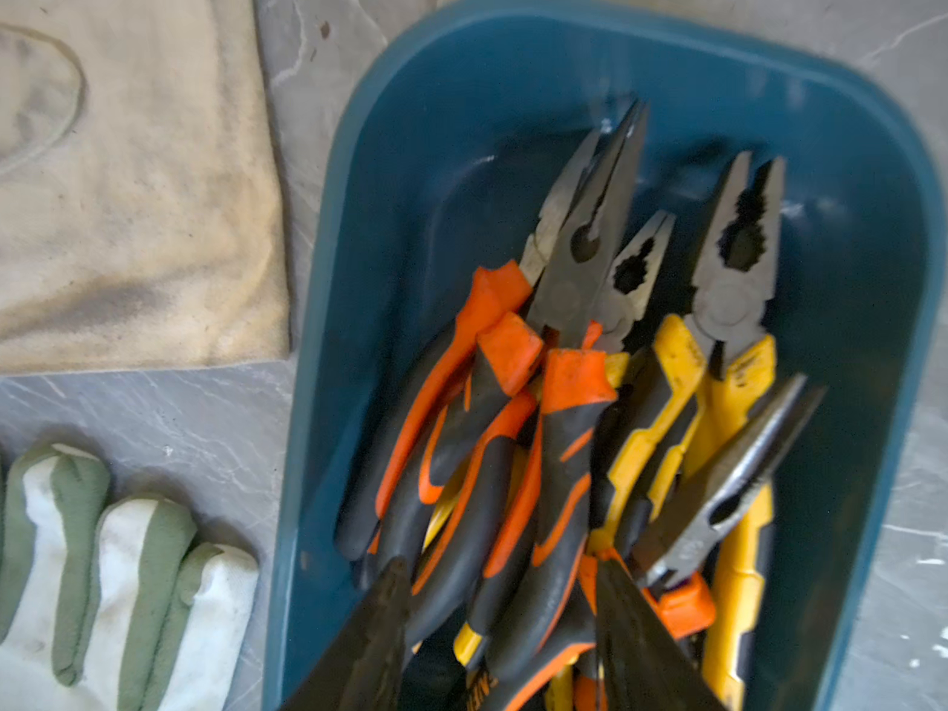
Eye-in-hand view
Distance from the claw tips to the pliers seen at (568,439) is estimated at 3.9cm.
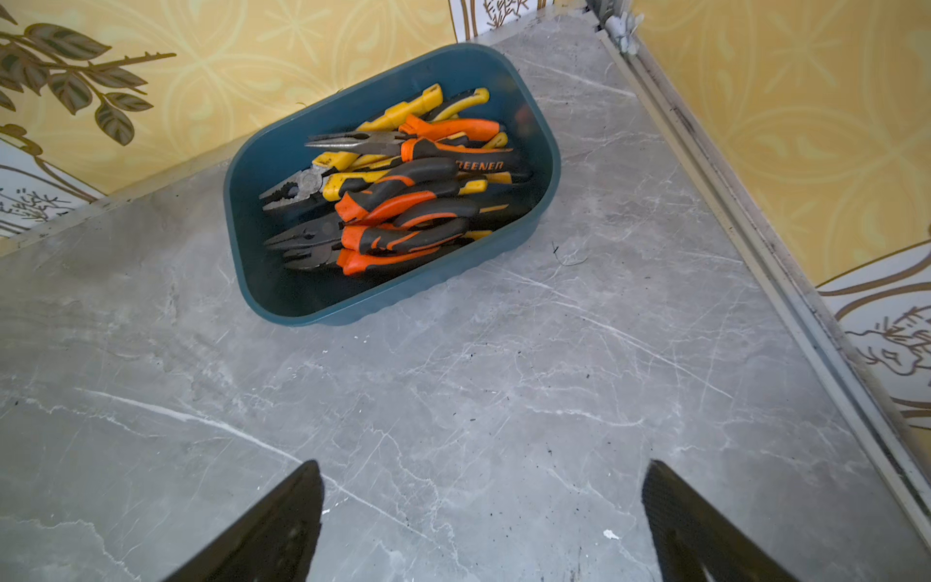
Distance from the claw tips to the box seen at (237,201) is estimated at 27.5cm.
